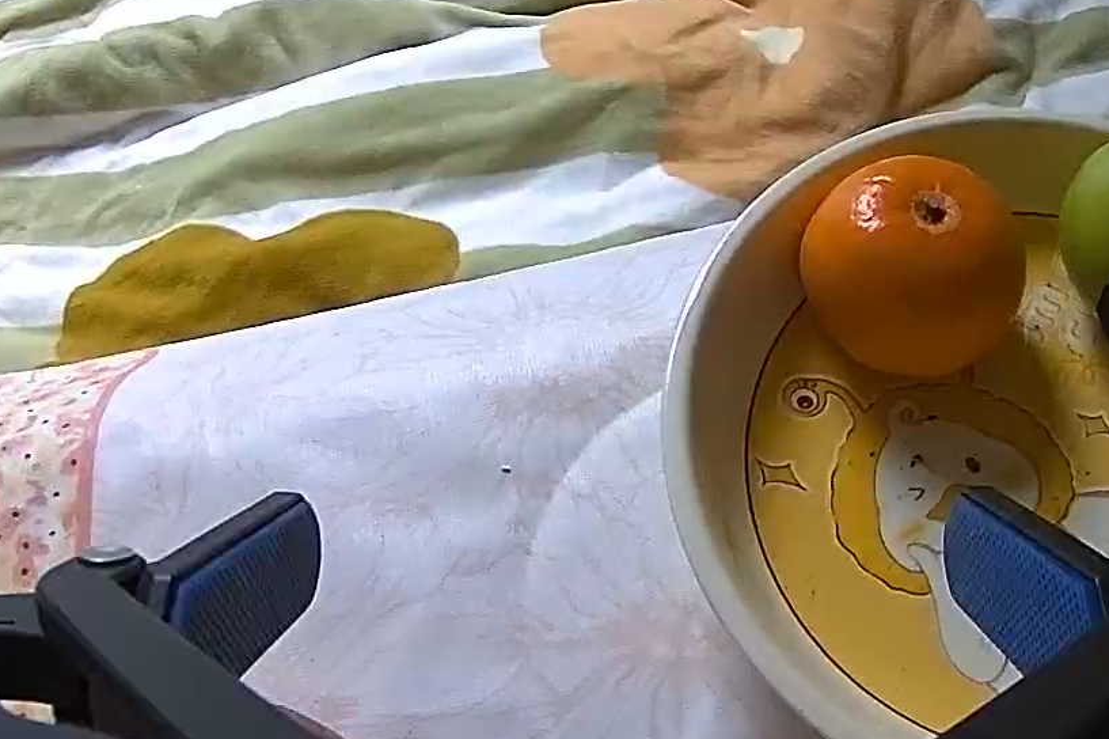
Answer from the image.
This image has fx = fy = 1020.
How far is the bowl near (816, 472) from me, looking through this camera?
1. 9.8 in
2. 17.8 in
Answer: 1.
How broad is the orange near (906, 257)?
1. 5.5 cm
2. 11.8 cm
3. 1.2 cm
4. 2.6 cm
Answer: 1.
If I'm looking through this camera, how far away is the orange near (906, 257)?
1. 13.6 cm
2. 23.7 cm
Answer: 2.
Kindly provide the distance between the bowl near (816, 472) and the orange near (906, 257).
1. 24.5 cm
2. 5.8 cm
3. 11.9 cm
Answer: 2.
